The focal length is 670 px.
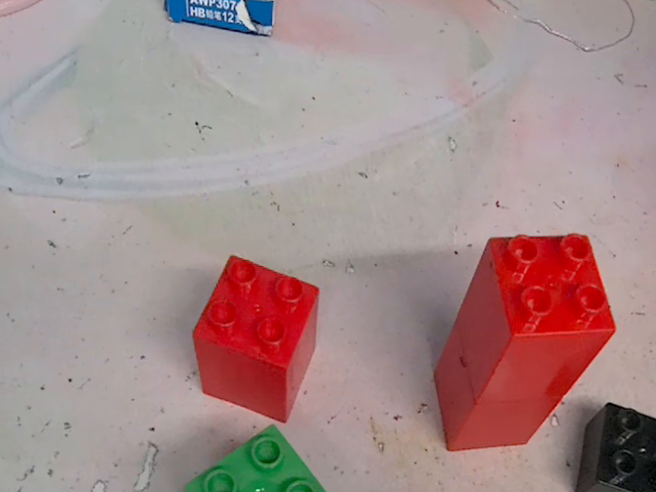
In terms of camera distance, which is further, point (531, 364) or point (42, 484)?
point (42, 484)

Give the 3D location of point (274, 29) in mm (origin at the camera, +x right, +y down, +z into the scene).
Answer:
(-23, -91, 359)

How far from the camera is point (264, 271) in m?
0.232

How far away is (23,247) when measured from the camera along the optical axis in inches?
10.99

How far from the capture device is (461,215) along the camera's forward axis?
304mm

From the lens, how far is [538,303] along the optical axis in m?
0.184

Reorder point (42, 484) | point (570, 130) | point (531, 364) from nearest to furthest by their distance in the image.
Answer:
point (531, 364)
point (42, 484)
point (570, 130)

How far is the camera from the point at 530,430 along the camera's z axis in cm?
23.1

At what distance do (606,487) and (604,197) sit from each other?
143 millimetres

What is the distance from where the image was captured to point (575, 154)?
1.082ft

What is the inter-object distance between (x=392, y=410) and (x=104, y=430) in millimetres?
102

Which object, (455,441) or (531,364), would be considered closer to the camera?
(531,364)

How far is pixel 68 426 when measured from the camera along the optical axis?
0.238 m

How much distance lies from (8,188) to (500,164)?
0.208 metres

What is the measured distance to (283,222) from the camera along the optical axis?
294mm

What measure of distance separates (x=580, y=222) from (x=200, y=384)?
18.1 cm

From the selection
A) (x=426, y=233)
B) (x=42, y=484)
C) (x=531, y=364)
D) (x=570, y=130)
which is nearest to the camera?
(x=531, y=364)

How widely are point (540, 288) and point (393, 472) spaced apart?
0.292ft

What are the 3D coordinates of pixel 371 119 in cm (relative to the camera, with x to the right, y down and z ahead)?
(2.2, -5.1, 33.1)

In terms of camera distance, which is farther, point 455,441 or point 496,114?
point 496,114

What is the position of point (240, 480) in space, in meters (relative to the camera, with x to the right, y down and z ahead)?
(-0.025, 0.064, 0.189)

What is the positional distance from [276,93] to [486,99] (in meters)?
0.101

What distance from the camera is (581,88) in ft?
1.170
